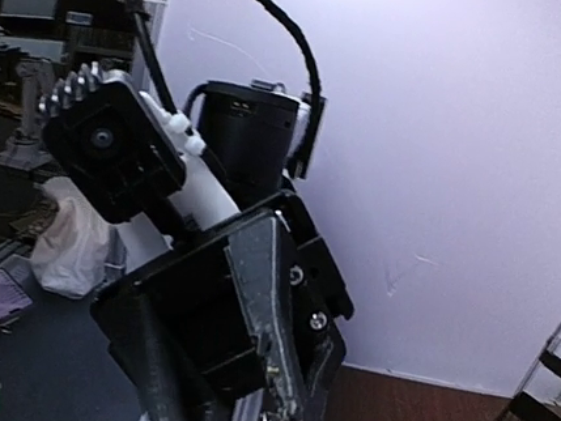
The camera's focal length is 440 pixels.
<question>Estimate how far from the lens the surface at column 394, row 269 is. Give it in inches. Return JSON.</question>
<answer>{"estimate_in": 30.5}</answer>
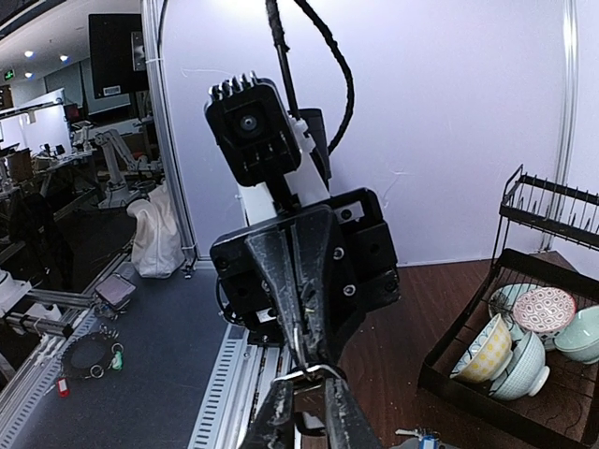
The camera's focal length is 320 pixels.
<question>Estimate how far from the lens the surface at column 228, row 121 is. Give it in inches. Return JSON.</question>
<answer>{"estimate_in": 5.5}</answer>
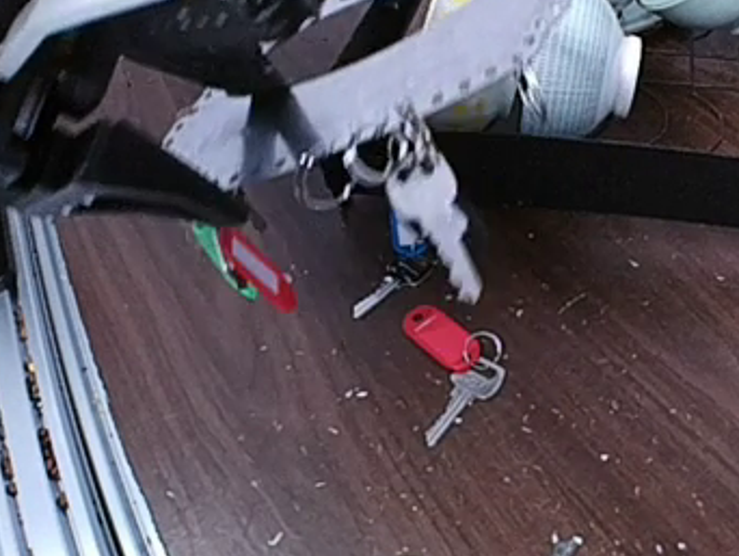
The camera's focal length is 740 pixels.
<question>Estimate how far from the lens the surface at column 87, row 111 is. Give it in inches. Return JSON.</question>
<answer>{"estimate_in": 7.8}</answer>
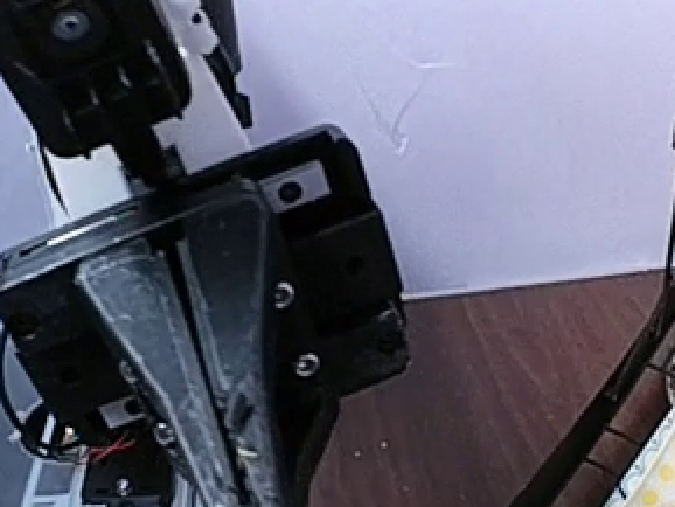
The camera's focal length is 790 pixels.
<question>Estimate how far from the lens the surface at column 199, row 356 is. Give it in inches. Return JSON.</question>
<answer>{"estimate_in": 6.0}</answer>
